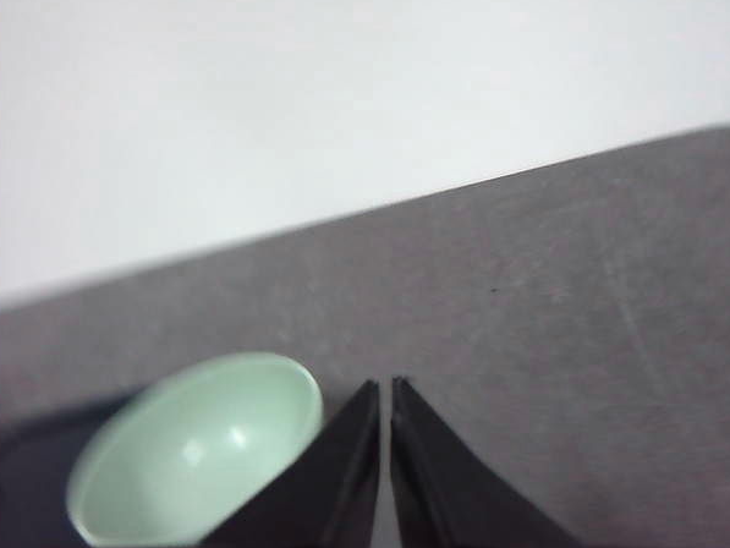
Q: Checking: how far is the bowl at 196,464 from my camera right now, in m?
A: About 0.371 metres.
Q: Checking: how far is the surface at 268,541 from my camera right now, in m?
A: About 0.068 metres.
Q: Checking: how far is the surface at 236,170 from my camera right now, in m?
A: About 0.705 metres.
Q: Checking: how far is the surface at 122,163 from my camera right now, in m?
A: About 0.705 metres.
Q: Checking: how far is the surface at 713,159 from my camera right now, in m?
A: About 0.580 metres.
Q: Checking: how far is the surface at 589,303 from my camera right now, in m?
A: About 0.406 metres.
